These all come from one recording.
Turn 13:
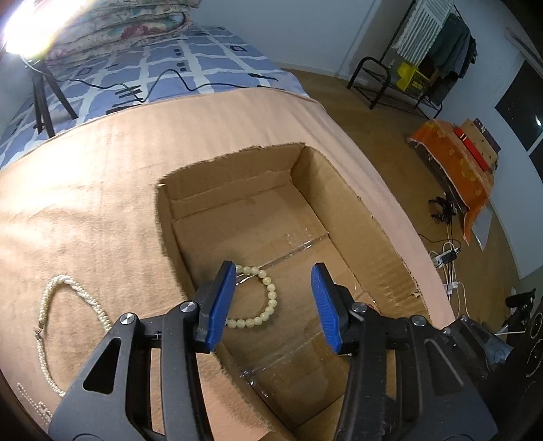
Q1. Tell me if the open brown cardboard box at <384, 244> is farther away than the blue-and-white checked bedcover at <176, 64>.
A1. no

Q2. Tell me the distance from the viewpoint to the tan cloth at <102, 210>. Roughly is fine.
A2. 0.18 m

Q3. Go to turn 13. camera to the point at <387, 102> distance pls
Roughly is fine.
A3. 1.59 m

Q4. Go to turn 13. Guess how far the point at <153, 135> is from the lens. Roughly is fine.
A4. 0.25 m

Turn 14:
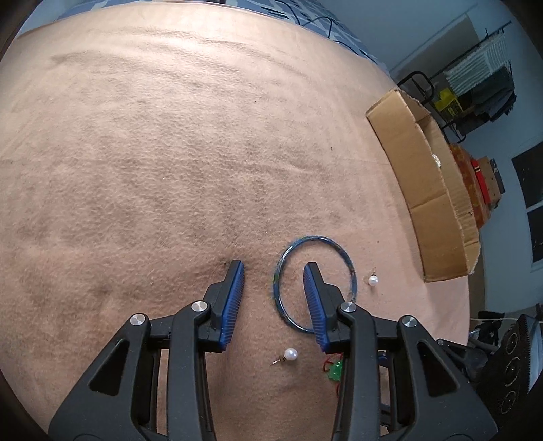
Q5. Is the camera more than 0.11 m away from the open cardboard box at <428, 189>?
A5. yes

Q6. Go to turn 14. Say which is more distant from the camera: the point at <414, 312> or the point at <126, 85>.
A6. the point at <414, 312>

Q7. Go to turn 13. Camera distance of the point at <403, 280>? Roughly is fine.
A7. 0.17 m

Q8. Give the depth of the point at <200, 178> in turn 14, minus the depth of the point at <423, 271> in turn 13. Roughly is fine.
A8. -0.13 m

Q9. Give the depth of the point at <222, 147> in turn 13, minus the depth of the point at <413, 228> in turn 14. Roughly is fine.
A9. 0.05 m

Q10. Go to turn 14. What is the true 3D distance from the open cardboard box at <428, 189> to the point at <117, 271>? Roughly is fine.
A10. 0.29 m

